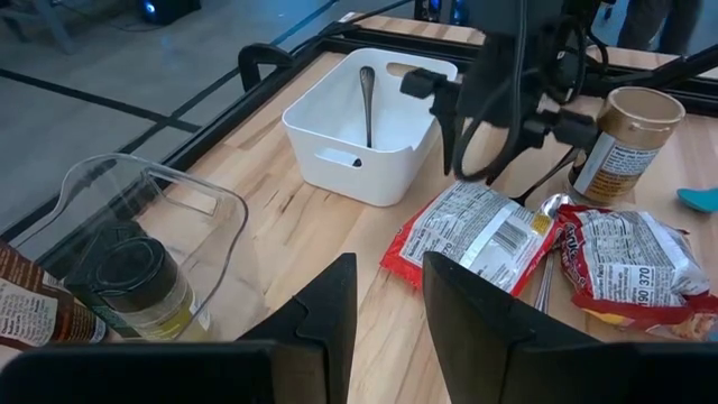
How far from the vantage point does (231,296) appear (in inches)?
12.76

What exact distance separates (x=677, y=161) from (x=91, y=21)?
4207mm

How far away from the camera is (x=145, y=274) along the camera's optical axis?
21.4cm

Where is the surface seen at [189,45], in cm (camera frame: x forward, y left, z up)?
(286.6, 137.0, 127.4)

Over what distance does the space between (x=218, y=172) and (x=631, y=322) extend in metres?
0.432

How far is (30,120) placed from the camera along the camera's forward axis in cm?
217.9

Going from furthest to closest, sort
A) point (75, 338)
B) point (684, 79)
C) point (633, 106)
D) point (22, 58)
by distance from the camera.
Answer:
point (22, 58) → point (684, 79) → point (633, 106) → point (75, 338)

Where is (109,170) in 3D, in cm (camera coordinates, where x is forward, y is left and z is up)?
(29.8, 20.9, 2.9)

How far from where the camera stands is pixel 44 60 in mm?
2741

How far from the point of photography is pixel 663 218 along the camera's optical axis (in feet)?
1.210

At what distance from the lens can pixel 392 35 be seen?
0.670 meters

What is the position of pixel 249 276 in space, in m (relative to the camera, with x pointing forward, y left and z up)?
(0.339, 0.104, -0.066)

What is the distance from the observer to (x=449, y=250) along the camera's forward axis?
302 mm

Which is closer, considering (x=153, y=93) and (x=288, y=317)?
(x=288, y=317)

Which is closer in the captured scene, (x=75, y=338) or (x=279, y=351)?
(x=279, y=351)

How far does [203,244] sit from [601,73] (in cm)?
58.6

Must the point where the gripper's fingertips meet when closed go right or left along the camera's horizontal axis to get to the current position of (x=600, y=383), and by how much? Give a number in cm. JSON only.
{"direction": "right", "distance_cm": 1.6}

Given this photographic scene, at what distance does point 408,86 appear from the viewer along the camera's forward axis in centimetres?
35.6

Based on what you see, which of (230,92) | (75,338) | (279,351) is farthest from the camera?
(230,92)

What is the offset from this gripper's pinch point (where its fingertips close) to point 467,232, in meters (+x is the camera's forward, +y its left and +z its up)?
(0.193, -0.078, -0.004)

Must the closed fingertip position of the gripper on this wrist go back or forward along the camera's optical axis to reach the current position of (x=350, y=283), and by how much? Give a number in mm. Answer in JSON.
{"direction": "back", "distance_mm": 25}

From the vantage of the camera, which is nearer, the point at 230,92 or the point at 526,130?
the point at 526,130

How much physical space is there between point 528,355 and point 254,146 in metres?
0.465

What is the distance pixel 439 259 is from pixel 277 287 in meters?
0.256

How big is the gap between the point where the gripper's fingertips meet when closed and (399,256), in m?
0.218

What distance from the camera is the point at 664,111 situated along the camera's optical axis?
0.310 metres

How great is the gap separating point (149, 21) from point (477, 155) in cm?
379.7
